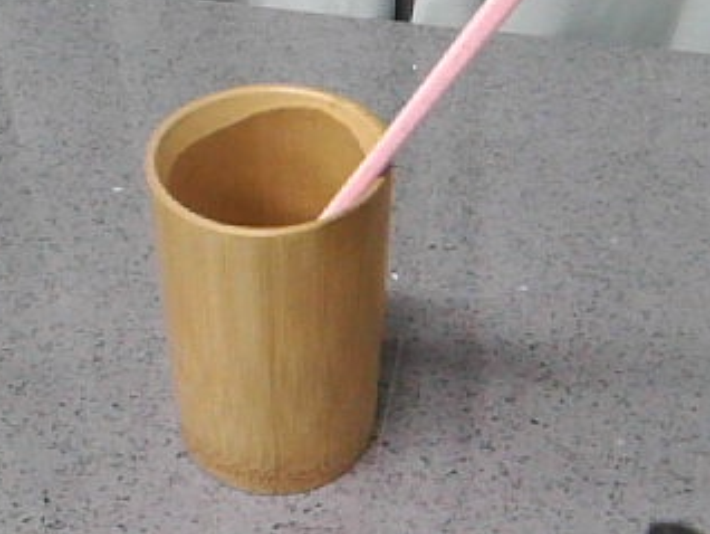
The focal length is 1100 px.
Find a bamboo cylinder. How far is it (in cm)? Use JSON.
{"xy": [271, 289], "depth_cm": 33.6}
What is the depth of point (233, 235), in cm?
32.3
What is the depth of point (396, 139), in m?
0.33
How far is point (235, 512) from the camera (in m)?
0.41
